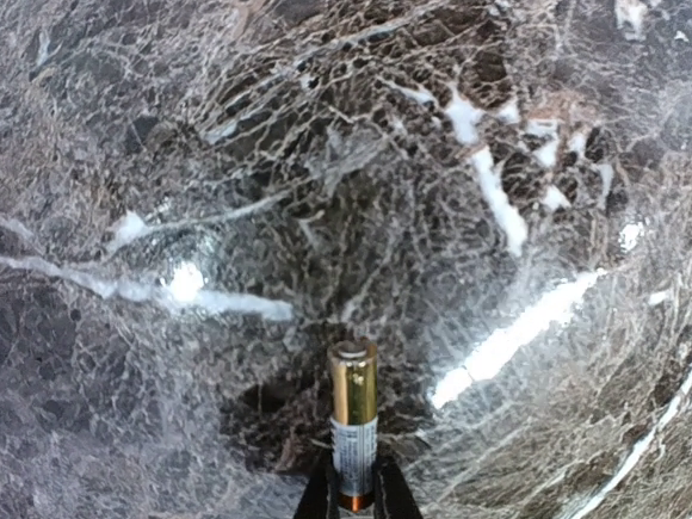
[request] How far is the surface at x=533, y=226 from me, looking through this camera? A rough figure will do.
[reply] approximately 0.09 metres
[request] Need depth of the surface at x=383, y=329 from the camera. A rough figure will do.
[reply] approximately 0.09 metres
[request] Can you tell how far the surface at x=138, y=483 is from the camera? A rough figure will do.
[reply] approximately 0.09 metres
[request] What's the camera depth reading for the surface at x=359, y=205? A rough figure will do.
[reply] approximately 0.09 metres
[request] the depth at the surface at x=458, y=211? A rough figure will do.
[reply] approximately 0.09 metres
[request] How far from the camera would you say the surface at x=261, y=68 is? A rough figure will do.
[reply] approximately 0.08 metres
